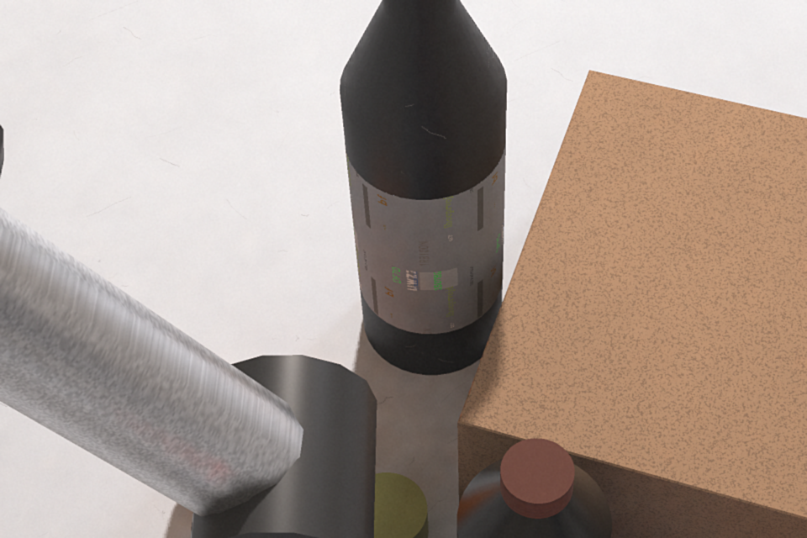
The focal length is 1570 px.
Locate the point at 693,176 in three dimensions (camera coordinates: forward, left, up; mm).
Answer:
(807, -149, 48)

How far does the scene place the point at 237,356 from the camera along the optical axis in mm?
851

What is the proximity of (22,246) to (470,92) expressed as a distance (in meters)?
0.266

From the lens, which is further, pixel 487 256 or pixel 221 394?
pixel 487 256

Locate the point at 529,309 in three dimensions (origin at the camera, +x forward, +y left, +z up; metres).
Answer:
(0.762, -0.061, -0.020)

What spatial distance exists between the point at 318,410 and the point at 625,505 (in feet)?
0.738

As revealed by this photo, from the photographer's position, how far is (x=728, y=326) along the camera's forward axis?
0.752 m

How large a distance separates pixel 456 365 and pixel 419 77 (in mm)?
212

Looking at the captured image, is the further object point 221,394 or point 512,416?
point 512,416

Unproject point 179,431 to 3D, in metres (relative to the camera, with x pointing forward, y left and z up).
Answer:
(0.515, 0.073, -0.053)

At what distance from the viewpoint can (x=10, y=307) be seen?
0.464 metres

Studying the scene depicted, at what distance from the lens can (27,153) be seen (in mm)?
942

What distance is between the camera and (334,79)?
0.968m

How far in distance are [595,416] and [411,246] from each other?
0.387 feet

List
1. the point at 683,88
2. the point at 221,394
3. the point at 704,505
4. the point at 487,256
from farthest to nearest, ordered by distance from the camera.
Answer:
the point at 683,88 > the point at 487,256 > the point at 704,505 > the point at 221,394

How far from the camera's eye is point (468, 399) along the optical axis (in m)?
0.734

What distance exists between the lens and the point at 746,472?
0.706m

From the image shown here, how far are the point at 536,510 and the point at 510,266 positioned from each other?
0.266 metres

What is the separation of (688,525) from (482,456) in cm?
10.1

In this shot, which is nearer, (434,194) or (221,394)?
(221,394)

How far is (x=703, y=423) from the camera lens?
0.722 metres

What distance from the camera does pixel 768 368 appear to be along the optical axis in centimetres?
73.8

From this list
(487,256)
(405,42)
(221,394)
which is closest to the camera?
(221,394)
